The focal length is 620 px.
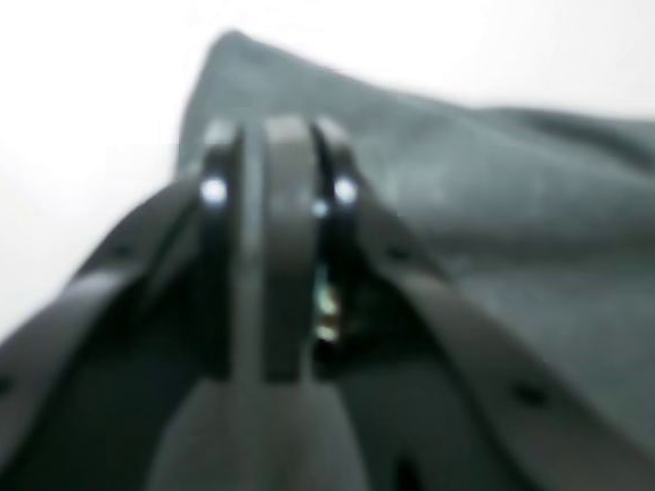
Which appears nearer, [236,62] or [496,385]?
[496,385]

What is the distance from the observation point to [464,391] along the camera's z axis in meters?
0.067

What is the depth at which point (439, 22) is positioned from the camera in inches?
7.85

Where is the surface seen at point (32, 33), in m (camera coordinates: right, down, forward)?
(-0.083, -0.059, 0.161)

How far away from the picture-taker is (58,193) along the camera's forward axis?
164 millimetres

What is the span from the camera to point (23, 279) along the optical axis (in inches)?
6.36

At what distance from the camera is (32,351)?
66 mm

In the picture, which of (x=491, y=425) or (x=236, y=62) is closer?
(x=491, y=425)

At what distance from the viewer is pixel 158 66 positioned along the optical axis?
0.563 feet

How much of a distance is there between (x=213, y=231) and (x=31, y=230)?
0.307ft

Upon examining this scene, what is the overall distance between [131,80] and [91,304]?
113 millimetres

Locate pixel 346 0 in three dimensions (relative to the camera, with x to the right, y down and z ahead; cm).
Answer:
(0.6, -7.5, 18.6)

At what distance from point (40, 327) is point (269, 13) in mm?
136

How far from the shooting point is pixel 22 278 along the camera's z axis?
6.36 inches

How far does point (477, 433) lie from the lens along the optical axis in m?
0.063

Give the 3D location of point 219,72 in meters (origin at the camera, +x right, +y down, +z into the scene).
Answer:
(-0.033, -0.052, 0.180)

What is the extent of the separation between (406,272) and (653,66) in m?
0.183

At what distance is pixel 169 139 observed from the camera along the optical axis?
175 millimetres
